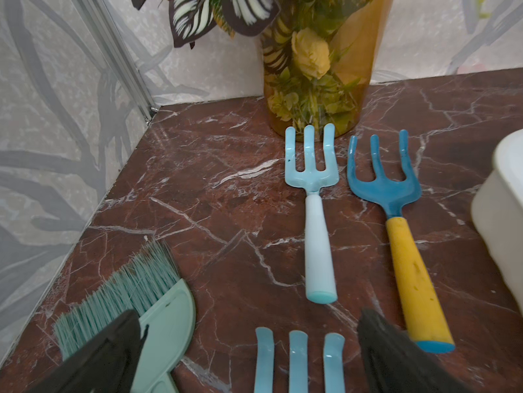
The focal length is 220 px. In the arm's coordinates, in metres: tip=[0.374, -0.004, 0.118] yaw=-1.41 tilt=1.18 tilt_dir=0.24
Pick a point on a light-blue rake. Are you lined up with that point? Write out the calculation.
Light-blue rake: at (298, 361)
Where the gripper would land if lowered vertically: (273, 354)
Gap right in the picture ≈ 0.020 m
Gap up in the picture ≈ -0.004 m
Picture right, in the arm's axes = (cos(yaw), sin(yaw)) = (cos(-1.41), sin(-1.41)) = (0.160, -0.987)
Picture up, in the arm's axes = (-sin(yaw), cos(yaw)) = (0.987, 0.160)
Move = gap right × picture right + gap up × picture up = 0.020 × (0.160, -0.987) + (-0.004) × (0.987, 0.160) = (-0.001, -0.020) m
Goal = tip + move = (0.374, -0.004) + (-0.001, -0.020) = (0.373, -0.024) m
Length of the move = √((-0.001)² + (-0.020)²) = 0.02002 m
Lined up (within 0.02 m)? 0.02002 ≥ 0.02, so no
